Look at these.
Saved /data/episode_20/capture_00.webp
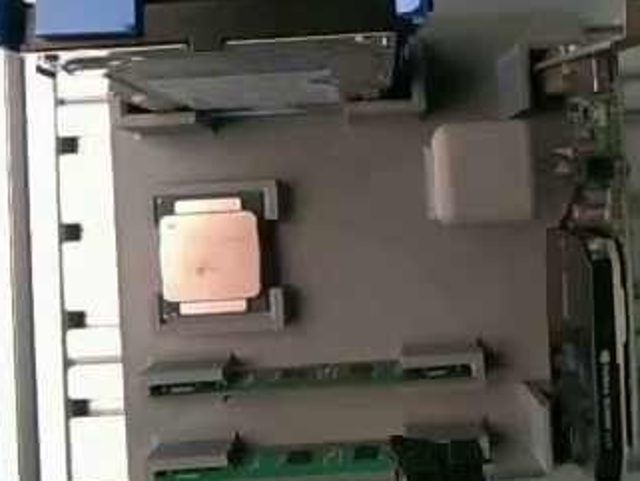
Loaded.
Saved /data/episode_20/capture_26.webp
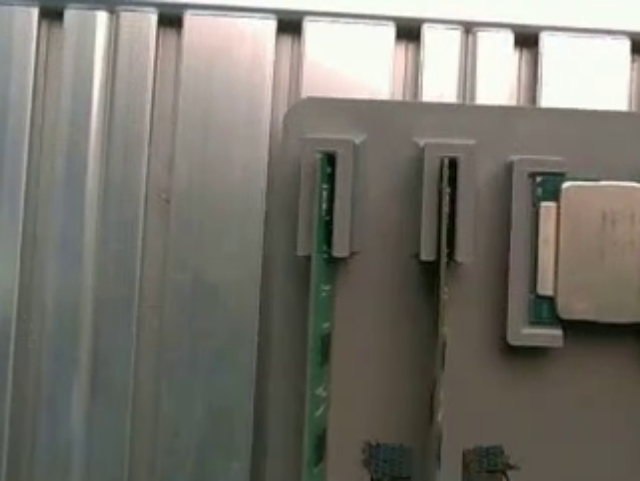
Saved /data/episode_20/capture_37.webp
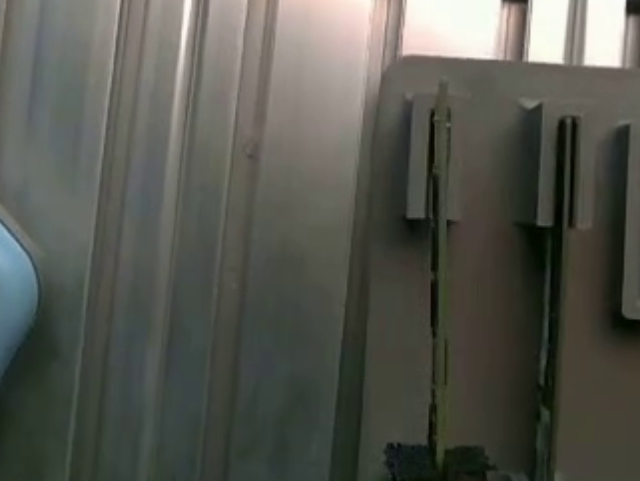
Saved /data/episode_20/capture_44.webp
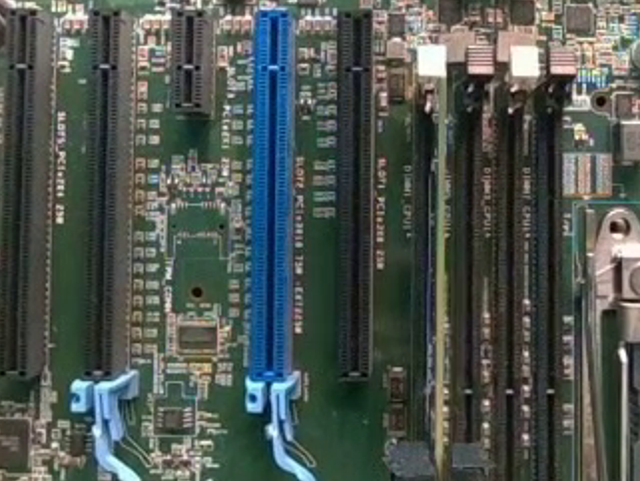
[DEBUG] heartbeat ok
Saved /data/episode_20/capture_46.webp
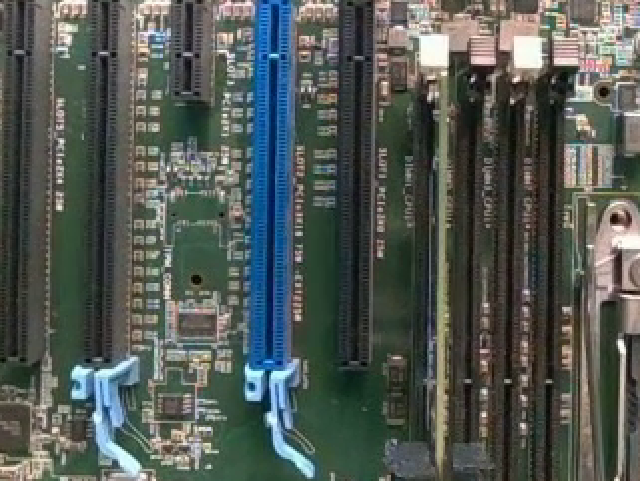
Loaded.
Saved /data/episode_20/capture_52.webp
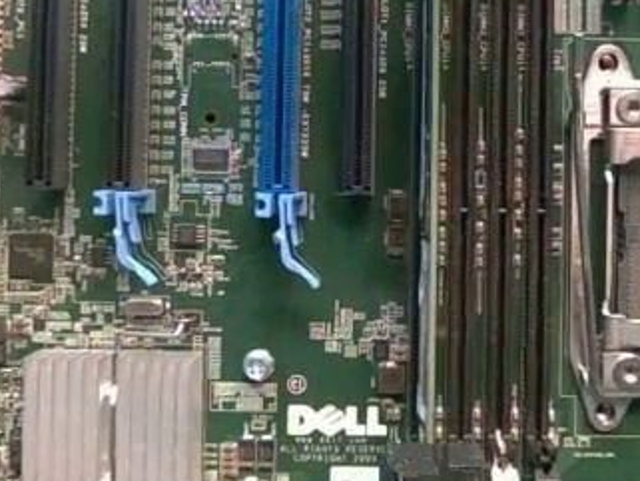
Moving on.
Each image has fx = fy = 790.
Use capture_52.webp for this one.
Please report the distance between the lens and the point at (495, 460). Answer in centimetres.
Looks like 20.5 cm.
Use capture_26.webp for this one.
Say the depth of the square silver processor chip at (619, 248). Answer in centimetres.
The depth is 23.3 cm.
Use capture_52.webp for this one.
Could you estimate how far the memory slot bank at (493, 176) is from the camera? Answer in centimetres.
About 20.7 cm from the camera.
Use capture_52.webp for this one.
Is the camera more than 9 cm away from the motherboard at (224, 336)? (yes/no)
Yes.
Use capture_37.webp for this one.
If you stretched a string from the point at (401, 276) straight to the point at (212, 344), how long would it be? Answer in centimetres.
My estimate is 6.2 cm.
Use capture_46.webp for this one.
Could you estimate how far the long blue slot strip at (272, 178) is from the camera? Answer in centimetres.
The depth is 19.4 cm.
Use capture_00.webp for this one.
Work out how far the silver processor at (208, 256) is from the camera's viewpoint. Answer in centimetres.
34.5 cm or so.
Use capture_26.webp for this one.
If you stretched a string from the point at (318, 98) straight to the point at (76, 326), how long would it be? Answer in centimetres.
My estimate is 10.9 cm.
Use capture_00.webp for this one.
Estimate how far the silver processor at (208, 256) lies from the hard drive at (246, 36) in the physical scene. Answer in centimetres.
Somewhere around 15.5 cm.
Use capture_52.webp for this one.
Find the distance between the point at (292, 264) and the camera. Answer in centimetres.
That's 19.8 cm.
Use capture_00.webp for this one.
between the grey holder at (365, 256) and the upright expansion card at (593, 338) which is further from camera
Probably the grey holder.
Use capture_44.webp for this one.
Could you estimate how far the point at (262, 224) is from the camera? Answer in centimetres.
Depth: 19.5 cm.
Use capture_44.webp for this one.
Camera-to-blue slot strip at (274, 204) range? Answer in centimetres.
Somewhere near 19.5 cm.
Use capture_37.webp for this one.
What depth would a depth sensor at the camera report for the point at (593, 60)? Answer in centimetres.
The camera is 23.8 cm from the point at (593, 60).
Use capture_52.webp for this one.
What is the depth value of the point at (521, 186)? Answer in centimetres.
Estimated at 20.6 cm.
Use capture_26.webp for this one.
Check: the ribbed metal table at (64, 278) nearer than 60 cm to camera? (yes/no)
Yes.
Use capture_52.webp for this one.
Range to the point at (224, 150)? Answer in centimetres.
21.4 cm or so.
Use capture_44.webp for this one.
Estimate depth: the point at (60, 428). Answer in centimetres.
It's 20.9 cm away.
